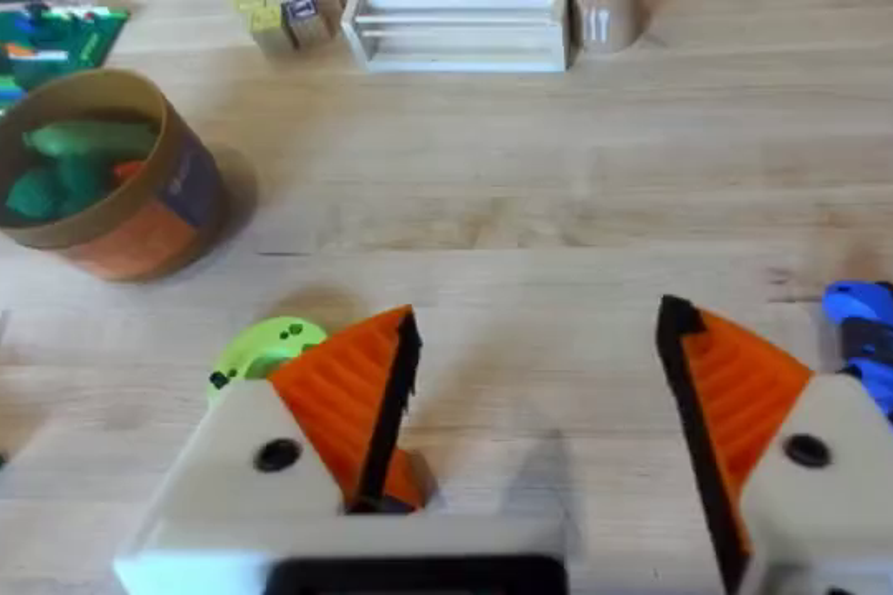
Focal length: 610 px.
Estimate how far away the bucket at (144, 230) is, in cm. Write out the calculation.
Real size ≈ 15.6 cm
Edge pixels: (106, 70), (106, 278)
Apparent size = 278 − 70 = 208 px
Distance = focal length × real size ÷ apparent size = 610 × 15.6 ÷ 208 = 45.8 cm
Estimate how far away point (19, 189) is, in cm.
39.1
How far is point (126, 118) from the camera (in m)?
0.48
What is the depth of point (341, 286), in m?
0.45
